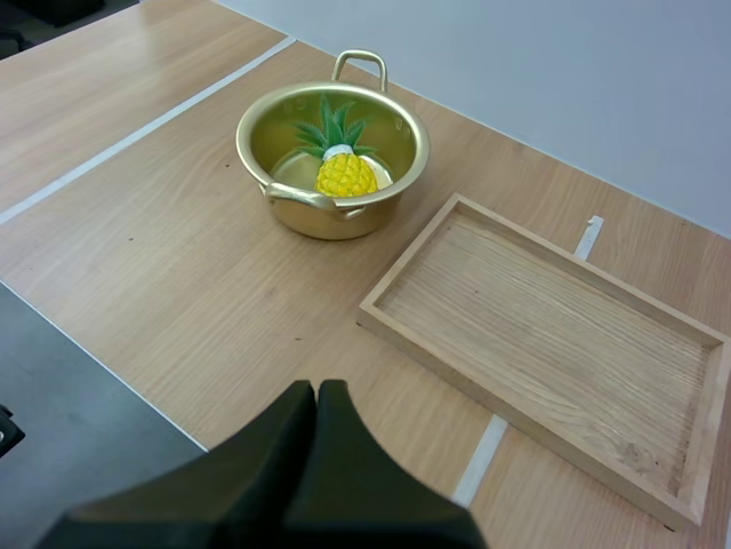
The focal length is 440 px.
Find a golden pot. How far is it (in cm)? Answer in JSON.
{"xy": [331, 221], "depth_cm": 36.3}
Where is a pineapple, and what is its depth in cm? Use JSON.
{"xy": [347, 174], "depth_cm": 37.5}
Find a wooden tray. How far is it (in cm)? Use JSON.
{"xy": [393, 300], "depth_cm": 36.4}
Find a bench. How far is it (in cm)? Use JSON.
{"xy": [171, 286], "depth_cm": 36.3}
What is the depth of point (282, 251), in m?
0.393
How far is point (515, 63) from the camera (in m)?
0.454
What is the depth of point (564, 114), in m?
0.461
